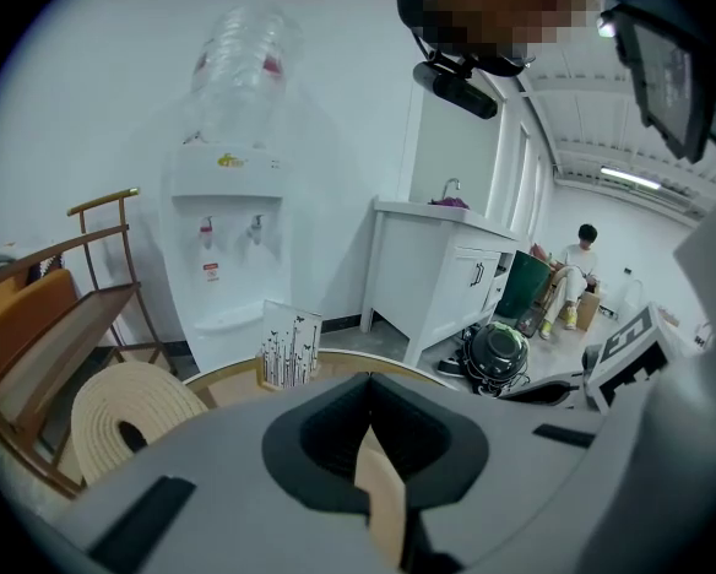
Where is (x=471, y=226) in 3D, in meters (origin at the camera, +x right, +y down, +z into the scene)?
(0.434, -0.231, 0.618)

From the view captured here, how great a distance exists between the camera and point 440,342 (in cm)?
112.5

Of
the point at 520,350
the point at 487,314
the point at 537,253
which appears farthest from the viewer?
the point at 537,253

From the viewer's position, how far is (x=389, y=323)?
1.268 meters

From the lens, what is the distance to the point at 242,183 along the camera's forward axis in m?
0.326

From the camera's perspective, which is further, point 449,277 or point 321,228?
point 321,228

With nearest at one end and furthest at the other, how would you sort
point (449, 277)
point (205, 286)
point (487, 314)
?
point (205, 286), point (449, 277), point (487, 314)

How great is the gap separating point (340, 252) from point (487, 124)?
1974mm

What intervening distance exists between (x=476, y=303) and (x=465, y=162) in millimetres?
1196

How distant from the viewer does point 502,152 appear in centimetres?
148.6

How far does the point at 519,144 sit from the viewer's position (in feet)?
4.668

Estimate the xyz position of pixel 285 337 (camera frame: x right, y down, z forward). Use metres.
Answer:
(-0.101, 0.071, 0.246)

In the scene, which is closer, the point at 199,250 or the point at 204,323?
the point at 199,250

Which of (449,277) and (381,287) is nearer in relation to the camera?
(449,277)

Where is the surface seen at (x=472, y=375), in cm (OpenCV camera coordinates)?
(57.5, 45.8, 79.9)

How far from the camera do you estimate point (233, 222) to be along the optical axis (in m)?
0.356

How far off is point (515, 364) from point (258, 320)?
115.9 centimetres

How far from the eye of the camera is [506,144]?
1423 millimetres

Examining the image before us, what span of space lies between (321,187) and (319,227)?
0.610 ft

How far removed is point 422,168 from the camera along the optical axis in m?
1.044

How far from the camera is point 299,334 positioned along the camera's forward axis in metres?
0.241

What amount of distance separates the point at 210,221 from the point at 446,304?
0.872 m

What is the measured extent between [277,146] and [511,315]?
89.72 inches
